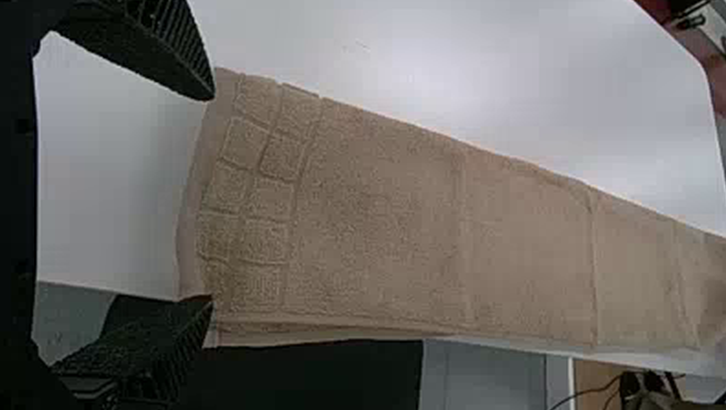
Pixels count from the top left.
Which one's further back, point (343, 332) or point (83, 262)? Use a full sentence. Of point (343, 332) and point (83, 262), the more distant from the viewpoint is point (343, 332).
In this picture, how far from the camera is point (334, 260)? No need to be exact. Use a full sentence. Along the camera's viewing axis, point (334, 260) is 27 centimeters out.
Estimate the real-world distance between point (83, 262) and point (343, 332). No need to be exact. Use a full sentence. The distance from point (83, 262) to point (343, 332) is 16 centimeters.
